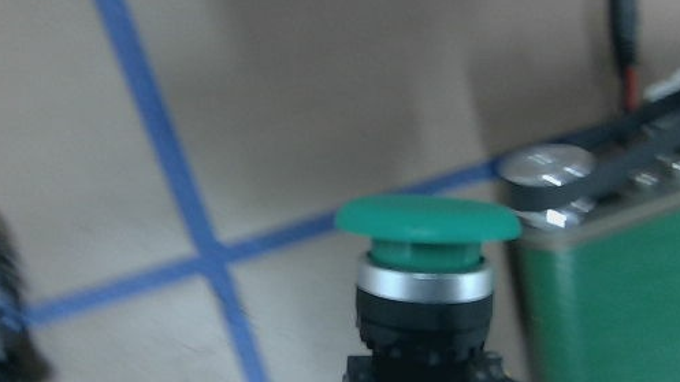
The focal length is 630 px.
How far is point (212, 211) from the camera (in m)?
0.25
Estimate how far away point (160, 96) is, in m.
0.23
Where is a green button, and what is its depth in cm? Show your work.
Position in the image: (420, 233)
Edges: (340, 227), (502, 240)
Size in the image = sqrt((502 - 340)^2 + (240 - 227)^2) = 163 px
Actual size ≈ 3.5 cm
Distance from the camera = focal length * actual size / size in the image = 630 * 3.5 / 163 = 13.5 cm
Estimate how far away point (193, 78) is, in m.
0.23
